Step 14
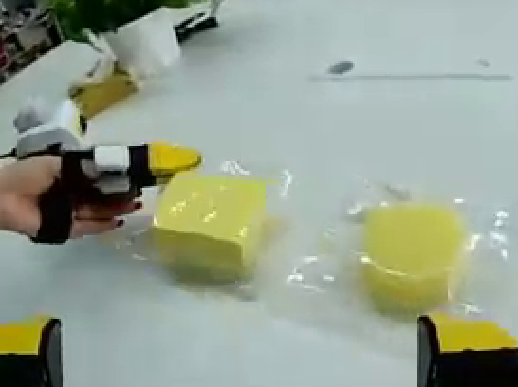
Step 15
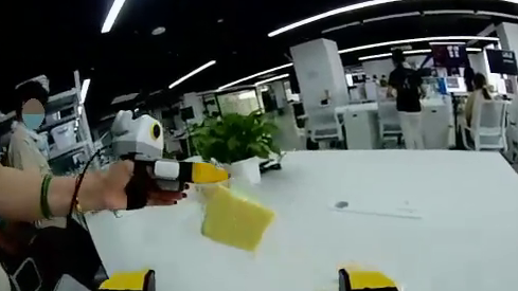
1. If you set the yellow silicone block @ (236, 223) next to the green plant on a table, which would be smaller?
yellow silicone block
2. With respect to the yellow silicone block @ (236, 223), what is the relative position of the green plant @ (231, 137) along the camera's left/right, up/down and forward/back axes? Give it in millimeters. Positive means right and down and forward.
(-43, -199, +543)
